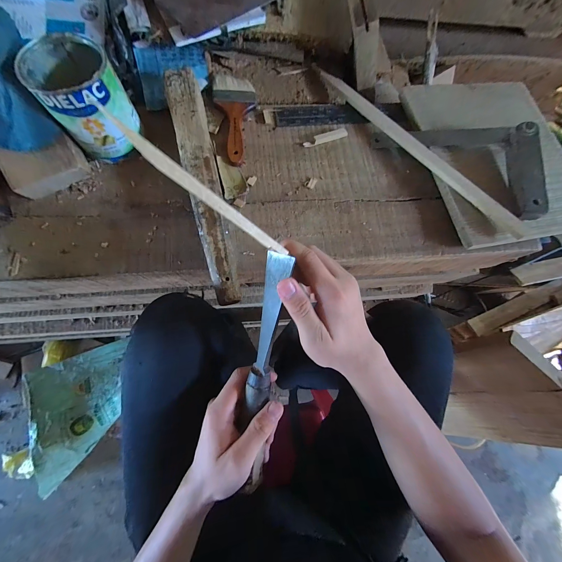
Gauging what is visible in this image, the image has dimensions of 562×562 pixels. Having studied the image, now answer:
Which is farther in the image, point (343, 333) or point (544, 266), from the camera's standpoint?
point (544, 266)

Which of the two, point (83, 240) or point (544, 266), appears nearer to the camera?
point (83, 240)

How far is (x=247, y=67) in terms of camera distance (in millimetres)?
459

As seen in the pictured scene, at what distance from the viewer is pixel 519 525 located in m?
0.830

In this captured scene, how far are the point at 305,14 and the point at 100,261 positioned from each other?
0.535m

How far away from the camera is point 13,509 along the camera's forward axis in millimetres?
767

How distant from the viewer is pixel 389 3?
68.7 cm

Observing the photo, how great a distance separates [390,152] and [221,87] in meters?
0.314

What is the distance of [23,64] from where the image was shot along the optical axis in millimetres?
292

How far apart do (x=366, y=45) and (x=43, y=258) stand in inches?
23.52

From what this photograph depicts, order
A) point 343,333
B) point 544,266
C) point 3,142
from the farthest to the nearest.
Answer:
point 544,266, point 3,142, point 343,333

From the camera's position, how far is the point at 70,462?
755mm

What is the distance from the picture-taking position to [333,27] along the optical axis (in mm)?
429

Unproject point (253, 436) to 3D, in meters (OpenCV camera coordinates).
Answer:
(-0.025, 0.145, 0.227)

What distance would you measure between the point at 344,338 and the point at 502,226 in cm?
32.9

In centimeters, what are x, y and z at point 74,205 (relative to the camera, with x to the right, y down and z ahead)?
(-30.6, -11.2, 36.0)

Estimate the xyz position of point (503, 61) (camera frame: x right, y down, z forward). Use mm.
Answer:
(669, -659, 731)

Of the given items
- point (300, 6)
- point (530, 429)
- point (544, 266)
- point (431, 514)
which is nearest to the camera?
point (431, 514)

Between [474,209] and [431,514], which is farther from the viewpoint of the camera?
[474,209]

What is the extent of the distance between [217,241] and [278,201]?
0.416 ft

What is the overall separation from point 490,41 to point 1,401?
200.5 centimetres

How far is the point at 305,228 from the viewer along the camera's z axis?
1.224 ft

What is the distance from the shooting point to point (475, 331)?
0.663 meters
